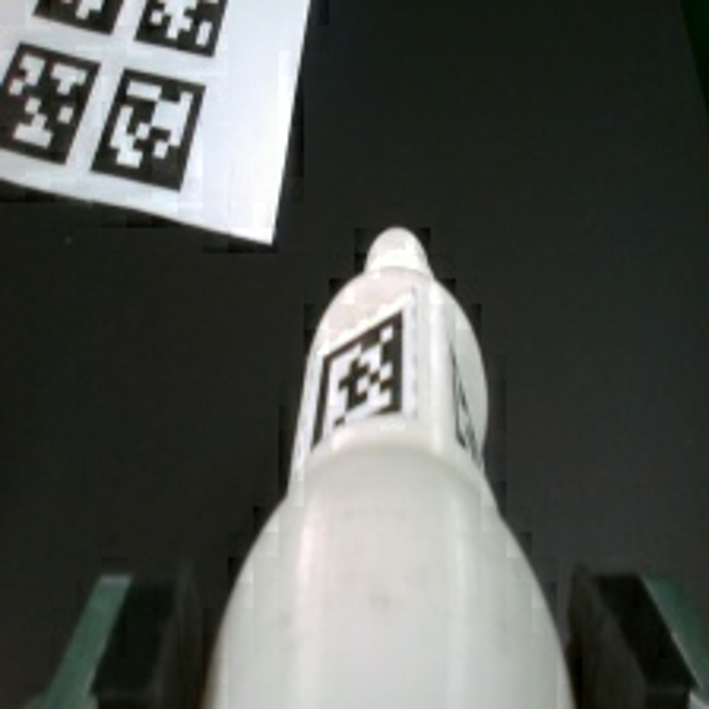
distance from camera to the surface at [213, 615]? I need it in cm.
18.7
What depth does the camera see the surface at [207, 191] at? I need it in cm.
25.1
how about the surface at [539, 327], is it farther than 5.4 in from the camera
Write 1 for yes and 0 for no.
1
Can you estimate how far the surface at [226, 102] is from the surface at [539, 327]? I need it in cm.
17.6
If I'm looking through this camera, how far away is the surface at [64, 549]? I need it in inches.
7.5
